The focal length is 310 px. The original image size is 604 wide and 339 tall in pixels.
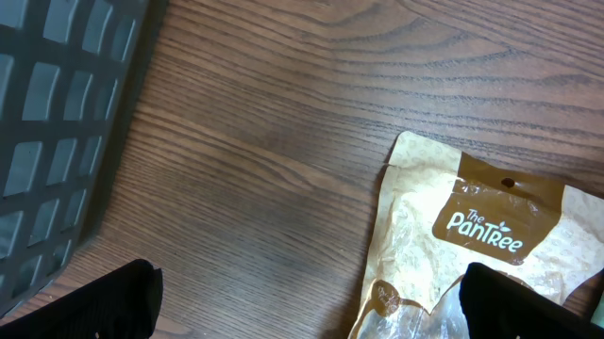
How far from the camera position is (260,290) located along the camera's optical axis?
0.811 feet

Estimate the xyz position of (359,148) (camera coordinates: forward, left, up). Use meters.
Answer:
(0.226, -0.041, 0.016)

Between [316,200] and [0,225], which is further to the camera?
[316,200]

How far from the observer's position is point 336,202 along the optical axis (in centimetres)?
23.2

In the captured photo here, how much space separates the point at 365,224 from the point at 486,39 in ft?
0.510

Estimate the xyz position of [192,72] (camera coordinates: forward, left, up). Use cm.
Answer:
(23.1, 8.5, 7.5)

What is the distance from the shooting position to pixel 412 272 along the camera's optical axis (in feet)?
0.673

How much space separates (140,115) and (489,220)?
0.267 m

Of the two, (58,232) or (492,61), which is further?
(492,61)

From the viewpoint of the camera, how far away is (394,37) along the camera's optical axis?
0.214 meters

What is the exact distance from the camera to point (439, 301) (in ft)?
0.673

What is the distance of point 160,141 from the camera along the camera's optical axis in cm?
24.0

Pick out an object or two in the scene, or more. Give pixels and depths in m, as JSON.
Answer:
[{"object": "snack bag", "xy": [481, 234], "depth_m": 0.207}]

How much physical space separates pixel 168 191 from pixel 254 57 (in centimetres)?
12.5

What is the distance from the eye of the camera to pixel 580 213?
7.97 inches

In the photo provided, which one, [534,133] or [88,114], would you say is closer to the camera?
[88,114]

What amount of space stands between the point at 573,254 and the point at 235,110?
257 mm

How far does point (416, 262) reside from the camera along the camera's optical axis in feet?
0.669
